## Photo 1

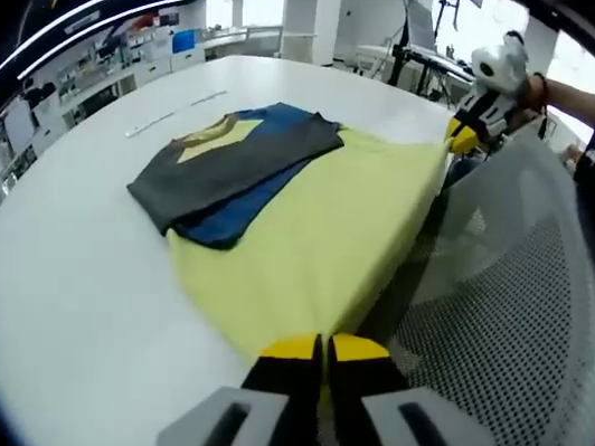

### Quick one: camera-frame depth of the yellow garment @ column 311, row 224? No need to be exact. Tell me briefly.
Looks like 21 centimeters.

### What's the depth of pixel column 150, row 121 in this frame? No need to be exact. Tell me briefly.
About 46 centimeters.

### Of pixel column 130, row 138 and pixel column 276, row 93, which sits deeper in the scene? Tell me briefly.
Pixel column 276, row 93, I'd say.

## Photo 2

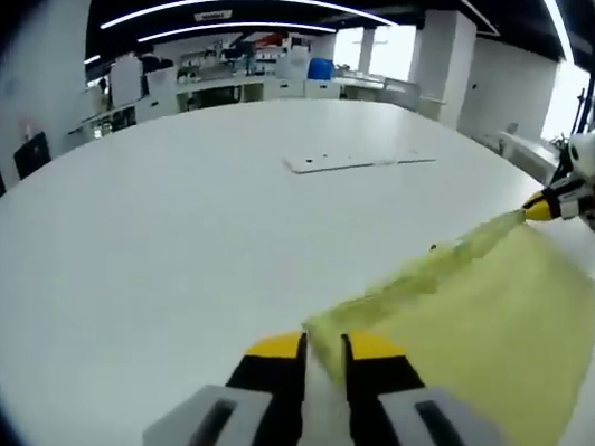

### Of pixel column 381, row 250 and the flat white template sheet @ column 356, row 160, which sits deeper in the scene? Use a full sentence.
The flat white template sheet @ column 356, row 160, it's more distant.

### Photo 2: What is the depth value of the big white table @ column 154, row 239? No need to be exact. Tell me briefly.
Somewhere near 21 centimeters.

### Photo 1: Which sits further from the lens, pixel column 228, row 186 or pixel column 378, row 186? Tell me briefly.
Pixel column 228, row 186, it's more distant.

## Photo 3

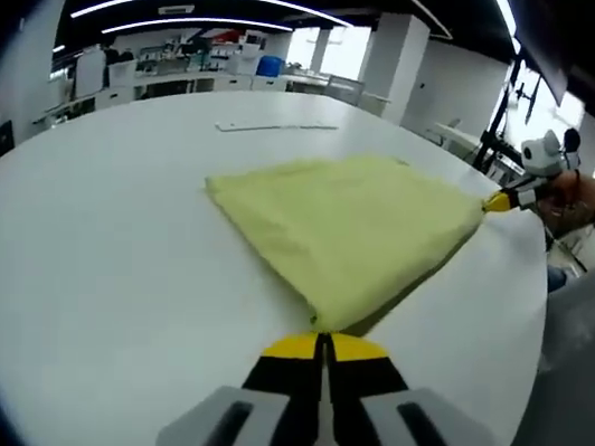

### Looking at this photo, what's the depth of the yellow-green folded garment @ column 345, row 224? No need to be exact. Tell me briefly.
It's roughly 22 centimeters from the lens.

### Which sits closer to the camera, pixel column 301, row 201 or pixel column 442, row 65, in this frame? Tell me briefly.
pixel column 301, row 201

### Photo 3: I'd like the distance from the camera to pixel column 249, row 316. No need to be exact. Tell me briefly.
About 14 centimeters.

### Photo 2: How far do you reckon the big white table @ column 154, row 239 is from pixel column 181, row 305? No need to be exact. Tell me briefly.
I get 9 centimeters.

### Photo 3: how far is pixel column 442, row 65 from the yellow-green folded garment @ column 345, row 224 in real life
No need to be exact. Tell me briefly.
Around 564 centimeters.

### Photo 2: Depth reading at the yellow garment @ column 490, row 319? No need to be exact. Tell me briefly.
Somewhere near 13 centimeters.

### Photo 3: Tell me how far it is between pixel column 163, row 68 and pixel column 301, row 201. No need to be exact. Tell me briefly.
Looks like 386 centimeters.

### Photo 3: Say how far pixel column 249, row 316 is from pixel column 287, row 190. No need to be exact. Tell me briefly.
Straight line: 15 centimeters.

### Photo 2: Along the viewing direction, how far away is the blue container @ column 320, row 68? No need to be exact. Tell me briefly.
Approximately 213 centimeters.

